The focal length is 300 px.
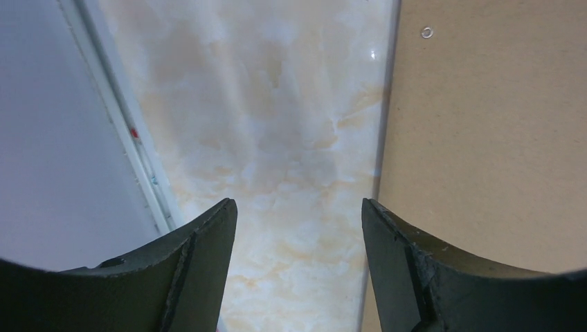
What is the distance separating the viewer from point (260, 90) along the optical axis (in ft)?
0.52

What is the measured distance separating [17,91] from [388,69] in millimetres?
185

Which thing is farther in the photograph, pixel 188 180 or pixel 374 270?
pixel 188 180

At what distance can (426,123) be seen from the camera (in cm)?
15.7

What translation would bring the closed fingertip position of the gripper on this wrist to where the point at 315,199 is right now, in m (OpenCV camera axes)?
(0.010, 0.001, 0.034)

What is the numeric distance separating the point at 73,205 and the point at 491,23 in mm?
241

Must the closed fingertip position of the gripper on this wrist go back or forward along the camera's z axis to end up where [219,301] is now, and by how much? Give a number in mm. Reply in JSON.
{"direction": "back", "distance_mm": 34}

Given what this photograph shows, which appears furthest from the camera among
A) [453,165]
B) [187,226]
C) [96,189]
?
[96,189]

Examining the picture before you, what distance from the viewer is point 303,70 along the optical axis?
0.15 metres

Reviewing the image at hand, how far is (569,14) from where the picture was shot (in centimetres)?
13.0

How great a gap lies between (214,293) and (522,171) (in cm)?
16.8

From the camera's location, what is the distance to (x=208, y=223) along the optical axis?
4.12 inches

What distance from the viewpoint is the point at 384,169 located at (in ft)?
0.56

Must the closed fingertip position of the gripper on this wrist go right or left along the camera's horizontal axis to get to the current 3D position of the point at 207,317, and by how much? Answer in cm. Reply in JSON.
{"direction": "left", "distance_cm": 3.1}

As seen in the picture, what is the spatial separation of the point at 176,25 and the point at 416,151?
0.14m

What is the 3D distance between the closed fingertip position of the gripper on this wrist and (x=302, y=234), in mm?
52

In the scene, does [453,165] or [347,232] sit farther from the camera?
[347,232]

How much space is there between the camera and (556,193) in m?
0.17

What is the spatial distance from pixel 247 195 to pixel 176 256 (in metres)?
0.11

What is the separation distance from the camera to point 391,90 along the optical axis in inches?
5.98

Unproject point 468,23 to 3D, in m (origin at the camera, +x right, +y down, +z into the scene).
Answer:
(0.078, -0.065, 0.136)

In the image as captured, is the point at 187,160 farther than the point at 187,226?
Yes

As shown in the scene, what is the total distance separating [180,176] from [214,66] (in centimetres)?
7.2

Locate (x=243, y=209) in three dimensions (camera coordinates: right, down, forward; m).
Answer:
(-0.035, 0.028, 0.192)

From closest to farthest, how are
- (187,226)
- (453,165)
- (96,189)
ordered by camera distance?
(187,226), (453,165), (96,189)

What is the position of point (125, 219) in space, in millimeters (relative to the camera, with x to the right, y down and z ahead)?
(-118, 37, 202)

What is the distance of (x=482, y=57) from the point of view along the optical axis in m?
0.14
